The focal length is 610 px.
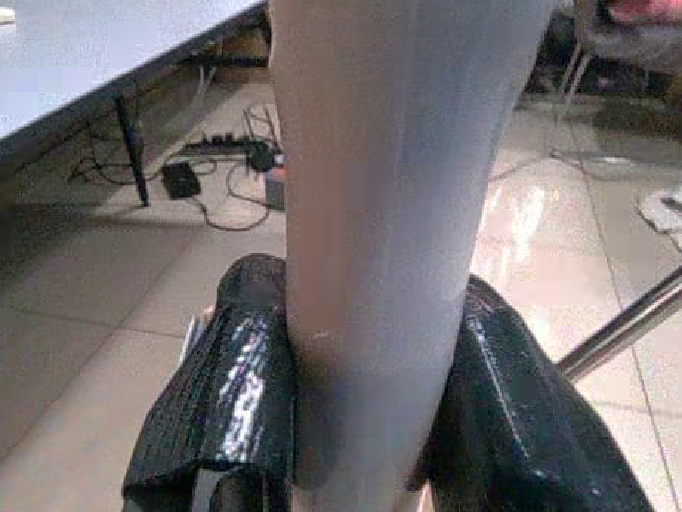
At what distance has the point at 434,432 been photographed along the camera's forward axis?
77 mm

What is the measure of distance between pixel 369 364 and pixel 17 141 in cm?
48.5

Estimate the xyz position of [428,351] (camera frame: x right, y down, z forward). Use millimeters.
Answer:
(9, 10, 67)

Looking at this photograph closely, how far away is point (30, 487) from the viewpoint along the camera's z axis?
0.933 m

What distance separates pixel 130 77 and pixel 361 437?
0.604 meters

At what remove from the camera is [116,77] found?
0.576 meters

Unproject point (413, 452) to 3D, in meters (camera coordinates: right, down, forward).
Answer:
(0.009, 0.024, 0.077)

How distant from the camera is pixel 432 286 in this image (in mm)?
62

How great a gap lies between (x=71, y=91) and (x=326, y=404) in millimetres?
556

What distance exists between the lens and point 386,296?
0.061m

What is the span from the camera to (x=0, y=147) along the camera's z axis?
44.6 cm

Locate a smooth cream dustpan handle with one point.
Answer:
(403,175)

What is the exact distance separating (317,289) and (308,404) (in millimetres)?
16

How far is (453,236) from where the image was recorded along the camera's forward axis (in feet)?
0.198

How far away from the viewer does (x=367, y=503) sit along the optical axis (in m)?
0.081
